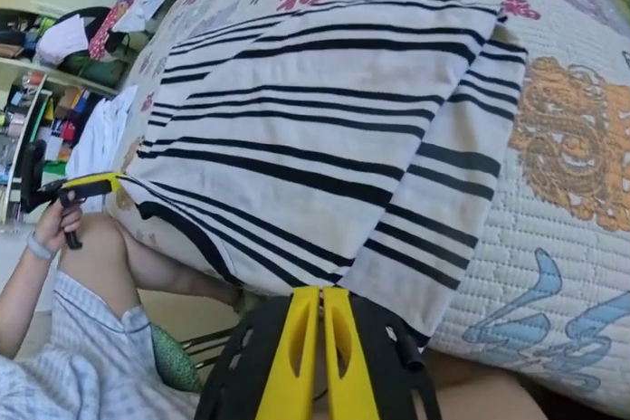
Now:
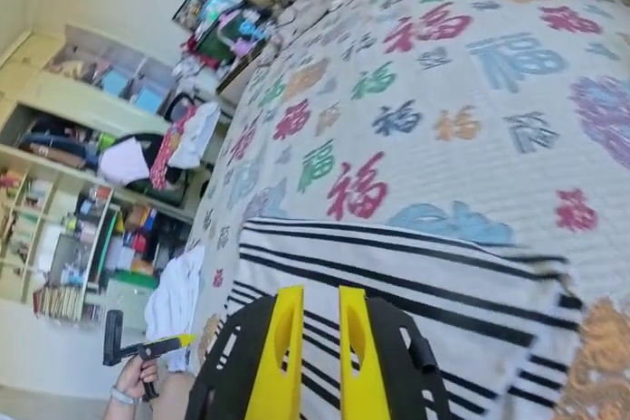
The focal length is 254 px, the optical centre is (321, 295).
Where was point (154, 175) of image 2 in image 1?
[93, 45]
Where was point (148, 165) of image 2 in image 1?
[89, 37]
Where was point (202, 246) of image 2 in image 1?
[135, 86]
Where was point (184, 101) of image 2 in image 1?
out of view
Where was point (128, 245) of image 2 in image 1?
[57, 134]
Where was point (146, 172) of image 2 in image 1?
[85, 44]
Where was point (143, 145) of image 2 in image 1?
[86, 20]
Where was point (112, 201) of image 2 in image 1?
[44, 86]
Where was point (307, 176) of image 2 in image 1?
out of view
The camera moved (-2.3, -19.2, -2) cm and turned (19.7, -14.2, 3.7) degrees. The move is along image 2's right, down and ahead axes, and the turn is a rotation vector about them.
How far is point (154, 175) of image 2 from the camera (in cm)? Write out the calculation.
In image 1: (93, 45)
Lens distortion: too large to triangulate
Depth ≈ 125.9 cm
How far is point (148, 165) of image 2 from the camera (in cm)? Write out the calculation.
In image 1: (89, 37)
Lens distortion: too large to triangulate
Depth ≈ 133.2 cm
